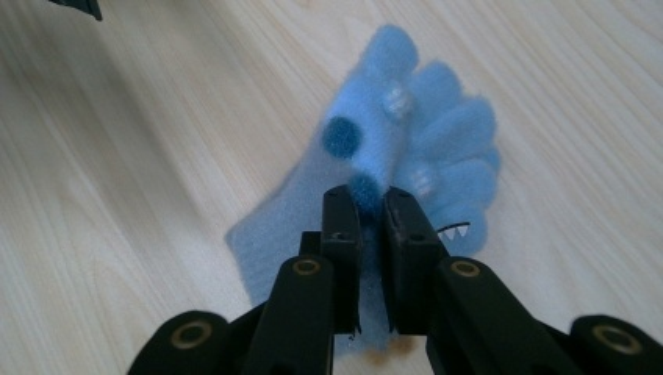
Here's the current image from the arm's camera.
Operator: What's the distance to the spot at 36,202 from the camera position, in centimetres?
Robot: The spot at 36,202 is at a depth of 17.9 centimetres.
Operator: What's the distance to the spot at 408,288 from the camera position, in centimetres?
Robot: The spot at 408,288 is at a depth of 6.9 centimetres.
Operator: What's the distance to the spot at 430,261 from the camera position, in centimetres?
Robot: The spot at 430,261 is at a depth of 6.8 centimetres.
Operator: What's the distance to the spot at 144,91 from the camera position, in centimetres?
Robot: The spot at 144,91 is at a depth of 18.6 centimetres.
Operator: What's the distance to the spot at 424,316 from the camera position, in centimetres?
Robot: The spot at 424,316 is at a depth of 7.0 centimetres.
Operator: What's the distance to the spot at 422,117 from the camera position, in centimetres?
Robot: The spot at 422,117 is at a depth of 10.5 centimetres.
